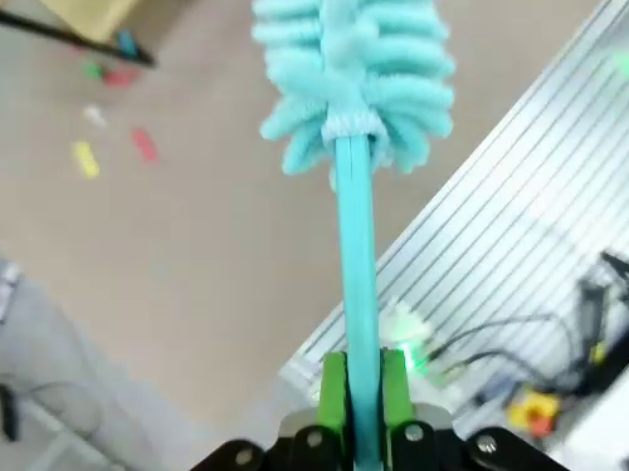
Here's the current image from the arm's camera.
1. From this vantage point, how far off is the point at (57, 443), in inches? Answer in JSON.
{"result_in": 64.4}
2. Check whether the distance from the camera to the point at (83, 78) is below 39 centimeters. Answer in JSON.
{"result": false}
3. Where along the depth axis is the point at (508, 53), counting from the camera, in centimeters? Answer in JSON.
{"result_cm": 53.1}
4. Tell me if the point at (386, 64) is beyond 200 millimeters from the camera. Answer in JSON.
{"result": false}
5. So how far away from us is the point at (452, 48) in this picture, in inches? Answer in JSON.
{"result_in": 21.1}
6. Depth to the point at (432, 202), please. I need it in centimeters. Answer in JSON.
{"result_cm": 72.0}
